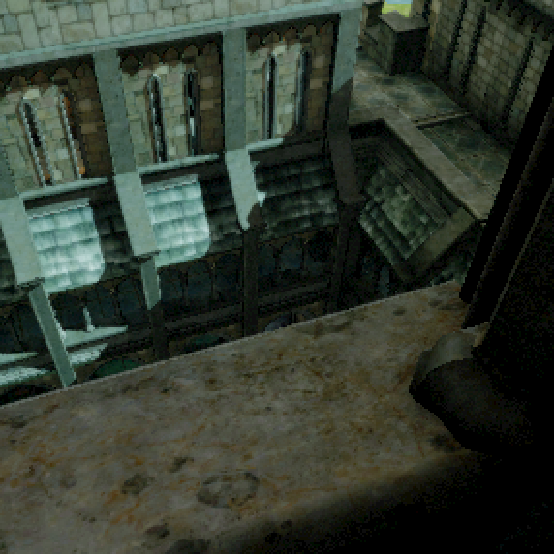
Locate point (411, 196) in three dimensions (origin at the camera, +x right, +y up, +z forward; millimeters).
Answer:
(3878, 2245, 18750)

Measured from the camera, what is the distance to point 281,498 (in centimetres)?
134

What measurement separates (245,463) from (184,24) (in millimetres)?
15453

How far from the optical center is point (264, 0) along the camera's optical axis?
51.8 ft

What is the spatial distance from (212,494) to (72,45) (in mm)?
15135

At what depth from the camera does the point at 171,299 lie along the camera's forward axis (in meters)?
21.7

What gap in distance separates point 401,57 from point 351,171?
19.4ft

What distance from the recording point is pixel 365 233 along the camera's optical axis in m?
19.8

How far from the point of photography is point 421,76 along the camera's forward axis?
23021 millimetres

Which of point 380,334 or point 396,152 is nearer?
point 380,334

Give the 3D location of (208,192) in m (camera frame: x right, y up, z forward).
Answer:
(-2.06, 2.41, 18.57)

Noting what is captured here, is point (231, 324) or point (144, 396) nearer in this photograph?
point (144, 396)

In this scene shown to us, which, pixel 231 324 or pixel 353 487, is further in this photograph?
pixel 231 324

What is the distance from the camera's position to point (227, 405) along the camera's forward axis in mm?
1576

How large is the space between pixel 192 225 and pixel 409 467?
1740 cm

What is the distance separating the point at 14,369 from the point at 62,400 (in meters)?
19.1

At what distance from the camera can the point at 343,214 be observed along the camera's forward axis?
19700 mm

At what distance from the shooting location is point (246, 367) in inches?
66.8

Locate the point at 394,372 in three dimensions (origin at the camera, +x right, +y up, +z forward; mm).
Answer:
(311, -262, 1664)

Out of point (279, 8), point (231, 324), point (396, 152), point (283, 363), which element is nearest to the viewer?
point (283, 363)

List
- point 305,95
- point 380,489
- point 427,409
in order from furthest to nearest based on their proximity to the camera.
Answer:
point 305,95 > point 427,409 > point 380,489

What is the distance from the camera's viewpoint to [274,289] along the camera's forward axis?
68.7 feet

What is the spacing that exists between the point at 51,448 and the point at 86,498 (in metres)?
0.19
